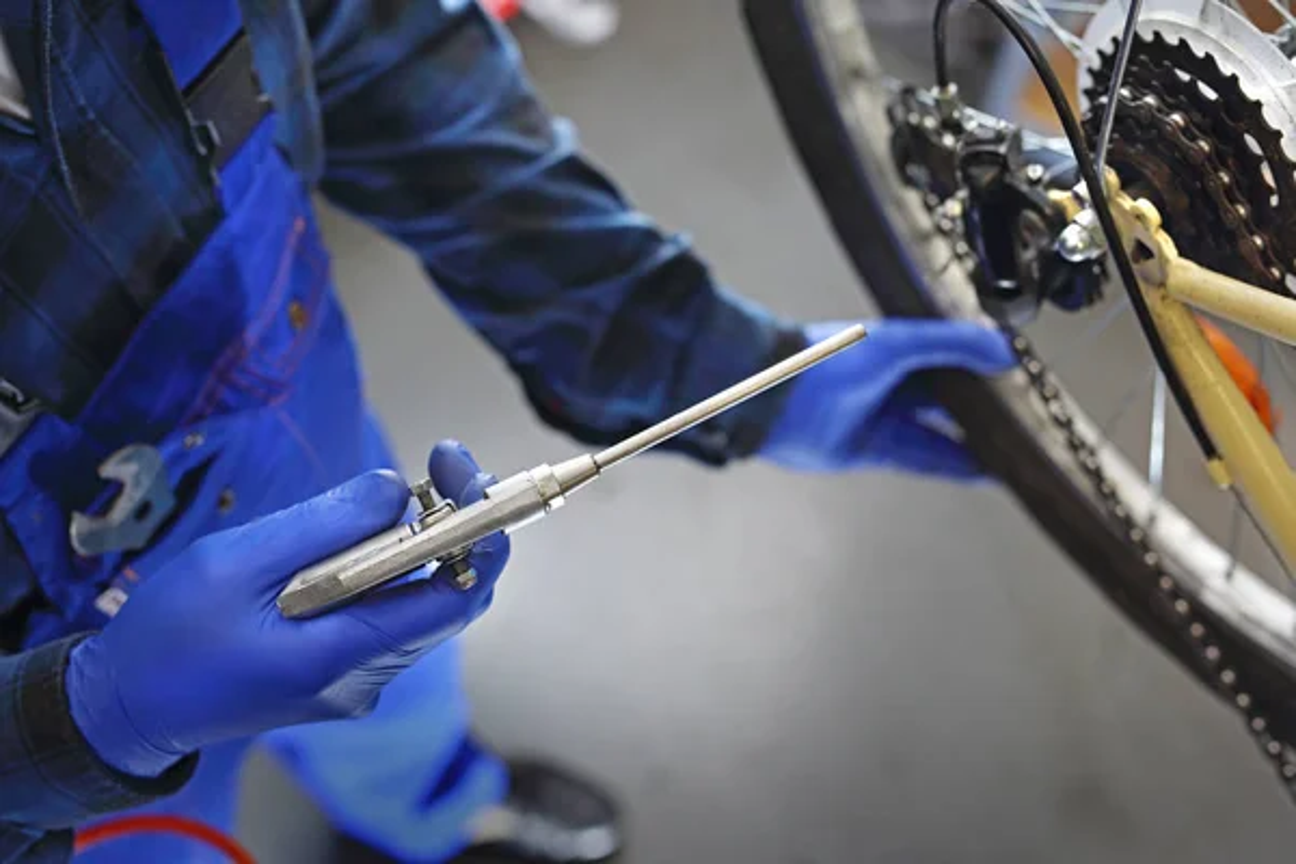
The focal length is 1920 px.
Question: distance from camera to the tool handle seen at (413, 547), in millimeters? A rough figure will do. Write numbers in words.
Answer: Six hundred fifty-eight millimetres.

Question: Based on this photo, what's the distance between the blue rubber glove on other hand seen at (249, 646) and the tool handle seen at (413, 547), in millimeters? A rough figure will do. Write numbers in words.
Answer: Ninety-three millimetres.

Question: What's the camera depth reading for the blue rubber glove on other hand seen at (249, 646), in millimeters? A rough figure will do. Write numbers in words.
Answer: Seven hundred nine millimetres.

Question: How far would I have to move to get from the metal tool seen at (508, 504) to the spot at (1137, 253) in a straight line, in millimeters? A rough figure will do. Write numbers in words.
Answer: Two hundred sixty-eight millimetres.

